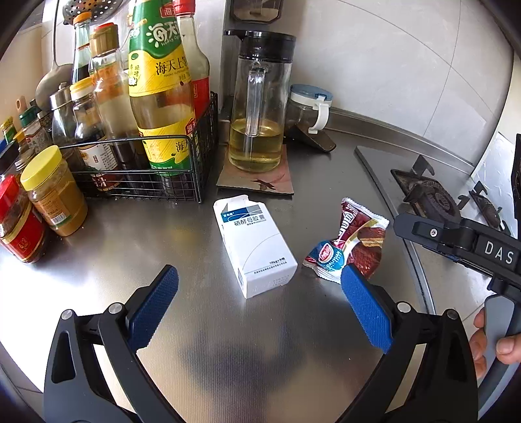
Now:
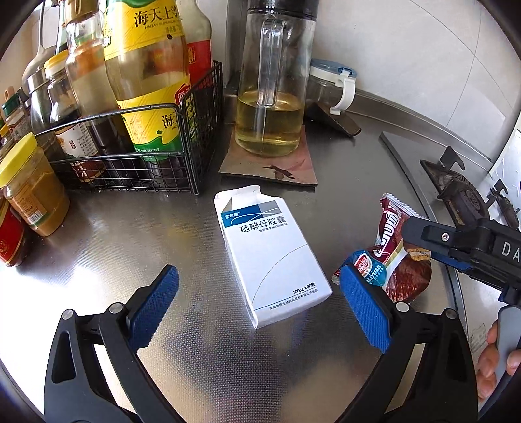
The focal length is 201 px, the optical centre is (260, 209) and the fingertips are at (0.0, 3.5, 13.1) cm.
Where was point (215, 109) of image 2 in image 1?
[212, 133]
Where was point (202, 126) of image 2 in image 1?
[203, 148]
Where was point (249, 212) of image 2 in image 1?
[240, 212]
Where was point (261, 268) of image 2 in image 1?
[248, 248]
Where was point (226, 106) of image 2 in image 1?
[220, 129]
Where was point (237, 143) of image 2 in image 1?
[230, 161]
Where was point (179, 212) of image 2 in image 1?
[185, 216]
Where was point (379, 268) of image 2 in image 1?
[338, 254]
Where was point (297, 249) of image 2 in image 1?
[272, 236]
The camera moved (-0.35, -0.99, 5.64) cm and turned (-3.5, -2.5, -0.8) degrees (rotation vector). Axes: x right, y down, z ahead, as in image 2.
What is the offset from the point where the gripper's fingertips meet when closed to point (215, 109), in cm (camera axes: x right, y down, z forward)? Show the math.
Same point in image 1: (212, 133)
Lens distortion: too large to triangulate
Depth by eye ≈ 21.5 cm
Right of the camera ≈ -5.4 cm
Down from the camera ≈ -11.9 cm
From the fingertips = (right, down, depth) - fingertips = (-5.4, -11.9, 21.5) - (0.0, 3.5, 13.1) = (-5.4, -15.4, 8.4) cm
Would the fingertips close on that exact spot? no
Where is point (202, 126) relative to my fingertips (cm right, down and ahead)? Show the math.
Same point in image 1: (203, 148)
Lens distortion: too large to triangulate
Depth by eye ≈ 18.2 cm
Right of the camera ≈ -5.8 cm
Down from the camera ≈ -8.2 cm
From the fingertips = (right, down, depth) - fingertips = (-5.8, -8.2, 18.2) - (0.0, 3.5, 13.1) = (-5.8, -11.7, 5.1) cm
Would the fingertips close on that exact spot? no
